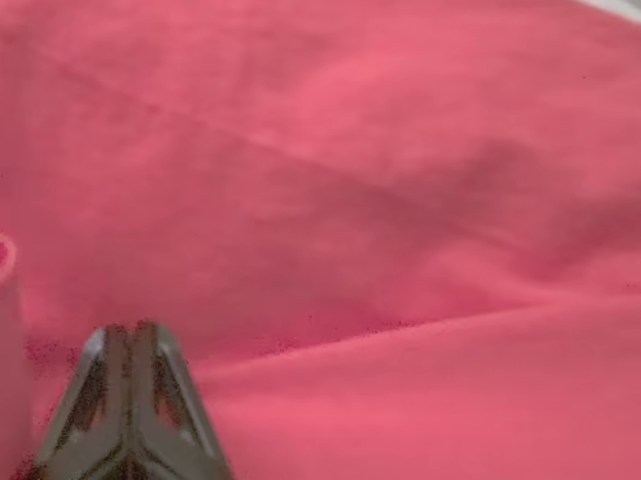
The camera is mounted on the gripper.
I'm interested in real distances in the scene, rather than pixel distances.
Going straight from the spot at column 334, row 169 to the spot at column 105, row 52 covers 40 mm.
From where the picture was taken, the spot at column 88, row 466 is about 73 mm away.
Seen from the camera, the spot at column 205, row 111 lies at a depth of 105 mm.
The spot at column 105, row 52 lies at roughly 104 mm from the camera.
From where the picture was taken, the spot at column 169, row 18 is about 110 mm away.
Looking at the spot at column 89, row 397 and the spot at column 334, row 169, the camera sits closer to the spot at column 89, row 397.
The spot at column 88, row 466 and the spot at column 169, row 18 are 72 mm apart.
